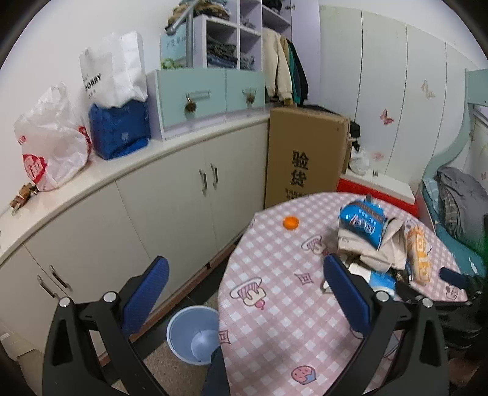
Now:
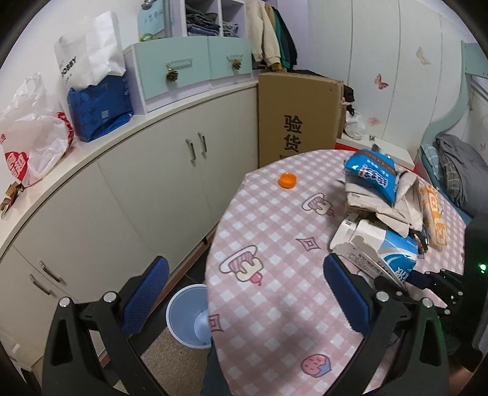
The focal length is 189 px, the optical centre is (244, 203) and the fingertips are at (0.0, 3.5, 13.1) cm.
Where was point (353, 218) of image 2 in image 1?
[344, 259]
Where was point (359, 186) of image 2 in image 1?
[350, 232]
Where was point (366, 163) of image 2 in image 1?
[357, 213]
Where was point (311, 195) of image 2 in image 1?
[310, 236]
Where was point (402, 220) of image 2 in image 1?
[385, 261]
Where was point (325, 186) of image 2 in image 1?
[323, 229]
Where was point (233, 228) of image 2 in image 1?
[243, 262]
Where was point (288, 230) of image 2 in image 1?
[288, 266]
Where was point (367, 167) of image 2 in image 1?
[358, 217]
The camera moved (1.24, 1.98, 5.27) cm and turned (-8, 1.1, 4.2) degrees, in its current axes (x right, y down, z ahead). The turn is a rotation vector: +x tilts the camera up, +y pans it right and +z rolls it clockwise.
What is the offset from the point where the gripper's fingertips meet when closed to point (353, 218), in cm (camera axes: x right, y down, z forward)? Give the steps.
Same point in image 1: (344, 259)
Lens distortion: too large to triangulate
Depth by eye ≈ 21.5 cm
Right of the camera ≈ 14.1 cm
Down from the camera ≈ 2.0 cm
Offset = (right, down, depth) - fingertips = (14.1, 2.0, 21.5) - (0.0, 3.5, 13.1) = (14.1, -1.5, 8.4) cm
Is that point where the fingertips would close? no
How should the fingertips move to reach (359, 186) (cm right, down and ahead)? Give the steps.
Same point in image 1: (350, 232)
Lens distortion: noticeable, but triangulation still works here
Without the rotation = (350, 232) rotated by (8, -1.1, -4.2) degrees = (345, 198)
Parallax in x = 345 - 359 = -14 px
Pixels from centre = 345 - 244 = 101 px
Depth = (focal length * move right - pixels from centre * move ahead) / parallax = (189 * 1.24 - 101 * 5.27) / (-14) = (234.36 - 532.27) / (-14) = -297.91 / (-14) = 21.3 cm
Right of the camera ≈ 15.0 cm
Down from the camera ≈ -2.3 cm
Offset = (right, down, depth) - fingertips = (15.0, -2.3, 21.3) - (0.0, 3.5, 13.1) = (15.0, -5.8, 8.2) cm
Is that point where the fingertips would close? no
